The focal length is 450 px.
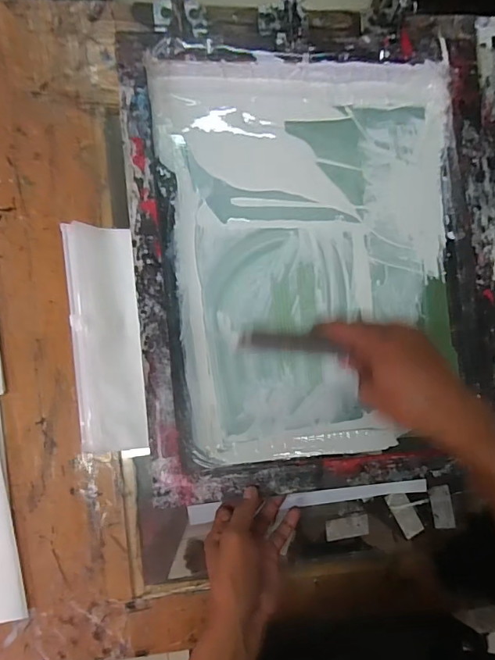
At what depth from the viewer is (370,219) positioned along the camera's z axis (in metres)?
0.560

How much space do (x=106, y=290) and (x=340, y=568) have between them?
43.1 centimetres

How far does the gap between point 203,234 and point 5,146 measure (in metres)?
0.233

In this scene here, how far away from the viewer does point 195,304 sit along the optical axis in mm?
527

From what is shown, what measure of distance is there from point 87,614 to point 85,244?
1.376 ft

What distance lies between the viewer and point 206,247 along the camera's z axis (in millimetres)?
545

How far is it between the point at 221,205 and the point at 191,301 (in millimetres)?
115

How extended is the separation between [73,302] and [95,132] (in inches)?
7.78

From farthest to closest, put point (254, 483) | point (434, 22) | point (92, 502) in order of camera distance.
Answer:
point (434, 22), point (92, 502), point (254, 483)

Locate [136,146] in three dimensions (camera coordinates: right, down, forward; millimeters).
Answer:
(-110, -178, 537)

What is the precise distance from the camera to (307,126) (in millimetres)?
583

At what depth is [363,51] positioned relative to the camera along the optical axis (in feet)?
1.860

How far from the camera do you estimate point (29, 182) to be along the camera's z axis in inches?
22.55

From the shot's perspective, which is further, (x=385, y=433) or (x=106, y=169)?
(x=106, y=169)

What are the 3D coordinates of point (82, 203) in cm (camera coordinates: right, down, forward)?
(-18.0, -12.8, 56.8)

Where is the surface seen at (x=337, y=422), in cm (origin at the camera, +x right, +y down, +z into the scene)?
(10.5, 11.1, 49.6)

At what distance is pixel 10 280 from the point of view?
21.73 inches

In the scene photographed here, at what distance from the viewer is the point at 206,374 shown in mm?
508

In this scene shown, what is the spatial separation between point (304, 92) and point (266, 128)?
0.065m

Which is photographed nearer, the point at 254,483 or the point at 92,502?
the point at 254,483

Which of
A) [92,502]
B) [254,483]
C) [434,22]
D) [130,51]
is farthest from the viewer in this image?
[434,22]

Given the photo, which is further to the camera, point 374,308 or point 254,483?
point 374,308

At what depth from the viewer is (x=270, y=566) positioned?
403mm
